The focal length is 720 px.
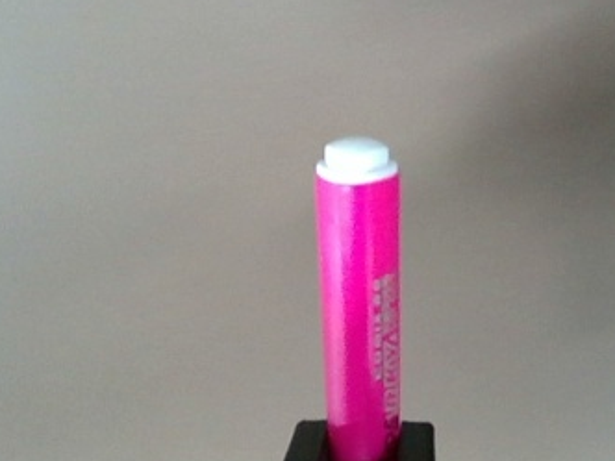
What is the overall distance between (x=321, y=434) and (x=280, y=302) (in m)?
0.162

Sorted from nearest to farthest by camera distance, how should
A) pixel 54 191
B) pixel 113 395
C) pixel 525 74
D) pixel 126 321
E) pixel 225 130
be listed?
pixel 525 74 → pixel 225 130 → pixel 54 191 → pixel 126 321 → pixel 113 395

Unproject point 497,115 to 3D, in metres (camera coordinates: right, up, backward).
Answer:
(0.067, 0.041, -0.247)

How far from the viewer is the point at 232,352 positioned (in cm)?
34.0

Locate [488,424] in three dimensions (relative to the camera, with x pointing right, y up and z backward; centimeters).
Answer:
(8.3, -8.9, -32.4)

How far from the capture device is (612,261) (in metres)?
0.266

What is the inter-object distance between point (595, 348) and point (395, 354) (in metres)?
0.181

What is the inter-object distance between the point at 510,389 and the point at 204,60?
0.188 meters

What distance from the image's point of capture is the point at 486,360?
1.002ft

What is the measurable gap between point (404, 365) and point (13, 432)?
0.223 metres

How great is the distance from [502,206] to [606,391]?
0.331 feet

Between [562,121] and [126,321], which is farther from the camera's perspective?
[126,321]

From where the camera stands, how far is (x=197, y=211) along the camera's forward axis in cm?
30.0

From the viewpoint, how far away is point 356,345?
0.449 ft

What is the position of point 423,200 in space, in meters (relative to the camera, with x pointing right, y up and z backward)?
(0.045, 0.011, -0.273)

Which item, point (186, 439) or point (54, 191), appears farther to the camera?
point (186, 439)

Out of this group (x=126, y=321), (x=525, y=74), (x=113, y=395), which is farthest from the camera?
(x=113, y=395)

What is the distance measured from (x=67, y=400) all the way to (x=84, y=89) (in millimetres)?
177

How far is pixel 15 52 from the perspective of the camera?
28.2cm

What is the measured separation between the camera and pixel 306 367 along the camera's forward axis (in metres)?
0.334

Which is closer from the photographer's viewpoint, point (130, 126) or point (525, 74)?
point (525, 74)

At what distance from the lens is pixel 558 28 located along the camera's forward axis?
0.224 metres

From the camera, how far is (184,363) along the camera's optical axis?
1.152 feet
